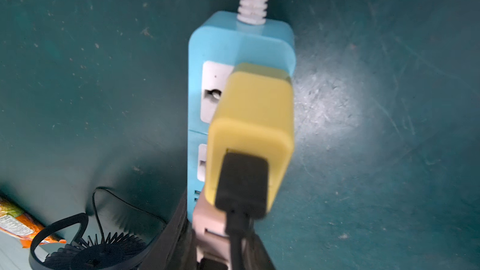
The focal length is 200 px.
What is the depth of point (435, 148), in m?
0.13
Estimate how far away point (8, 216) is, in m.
0.34
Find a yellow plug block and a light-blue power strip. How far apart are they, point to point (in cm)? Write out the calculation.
Yellow plug block: at (252, 122), depth ≈ 6.9 cm
Light-blue power strip: at (226, 41), depth ≈ 8.8 cm
Offset across the image ≈ 3.4 cm
Depth offset = 8.8 - 6.9 = 1.9 cm
Total distance = √(offset across the image² + depth offset²) = √(3.4² + 1.9²) = 3.9 cm
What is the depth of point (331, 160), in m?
0.15
